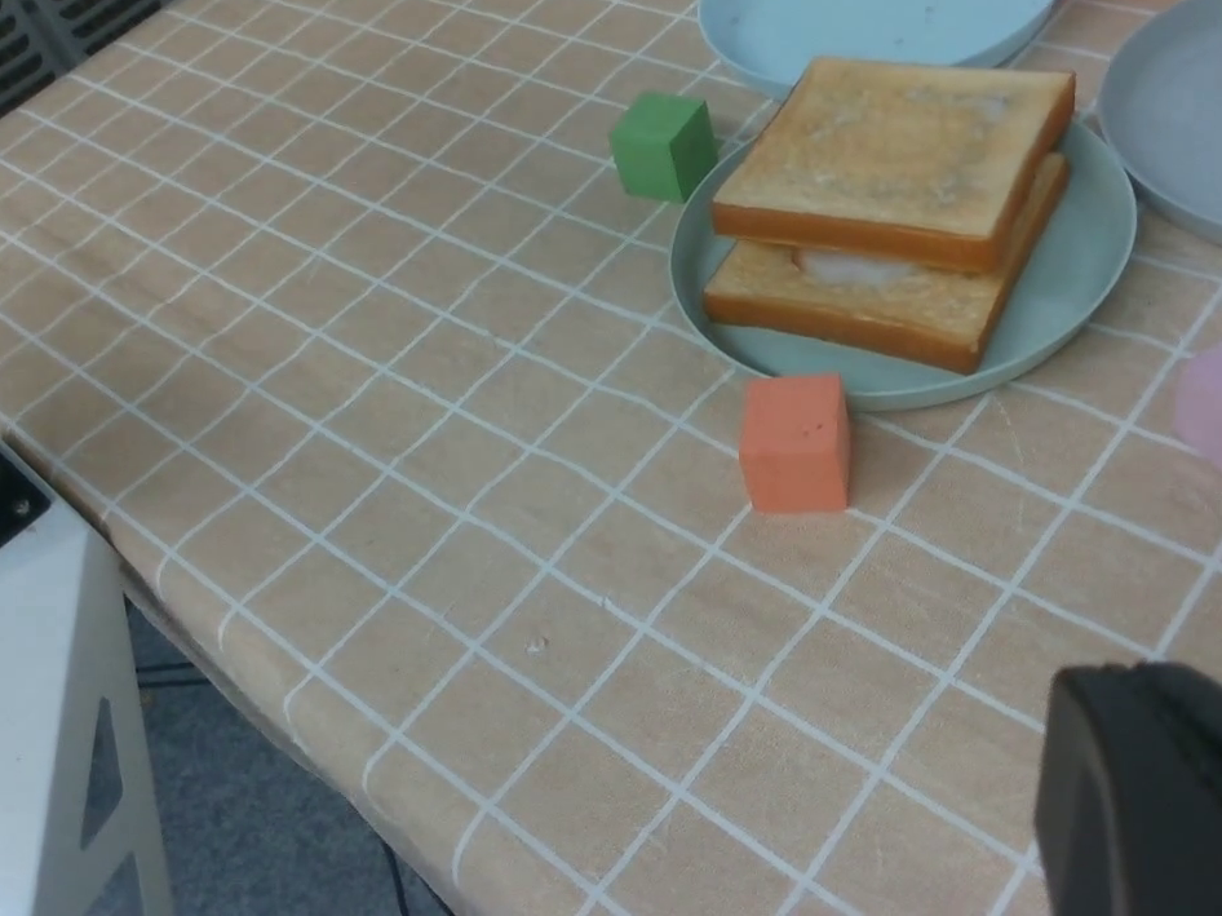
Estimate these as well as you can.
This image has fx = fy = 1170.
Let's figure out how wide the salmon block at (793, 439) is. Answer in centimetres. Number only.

3.9

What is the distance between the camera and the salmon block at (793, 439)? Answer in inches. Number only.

16.0

